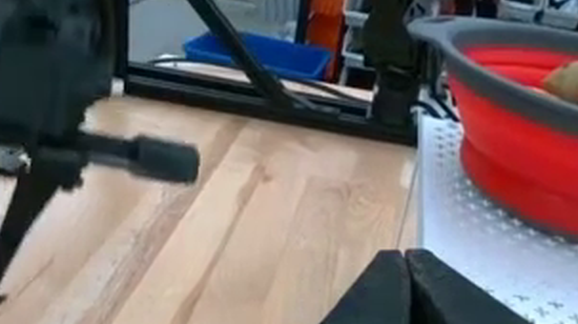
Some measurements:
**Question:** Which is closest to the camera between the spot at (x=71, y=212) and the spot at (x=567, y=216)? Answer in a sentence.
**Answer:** Measured from the camera, the closer of the spot at (x=71, y=212) and the spot at (x=567, y=216) is the spot at (x=567, y=216).

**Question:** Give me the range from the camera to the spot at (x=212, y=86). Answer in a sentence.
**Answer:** From the lens, the spot at (x=212, y=86) is about 820 mm away.

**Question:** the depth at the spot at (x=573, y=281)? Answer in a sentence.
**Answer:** From the viewpoint of this photo, the spot at (x=573, y=281) is 278 mm away.

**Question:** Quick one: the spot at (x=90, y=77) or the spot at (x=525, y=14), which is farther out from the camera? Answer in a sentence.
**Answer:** Of the spot at (x=525, y=14) and the spot at (x=90, y=77), the camera is farther from the spot at (x=525, y=14).

